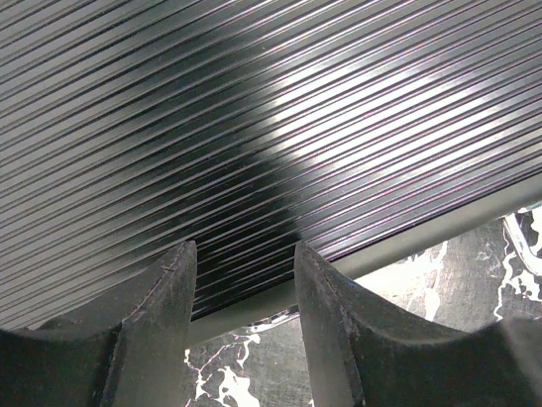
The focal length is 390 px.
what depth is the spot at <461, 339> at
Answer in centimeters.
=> around 4.0 centimeters
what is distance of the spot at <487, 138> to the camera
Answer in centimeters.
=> around 14.7 centimeters
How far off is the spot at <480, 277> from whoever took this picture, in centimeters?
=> around 23.2 centimeters
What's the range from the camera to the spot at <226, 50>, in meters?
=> around 0.134 meters
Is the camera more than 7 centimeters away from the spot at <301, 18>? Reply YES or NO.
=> YES
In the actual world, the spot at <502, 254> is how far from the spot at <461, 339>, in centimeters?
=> around 22.2 centimeters
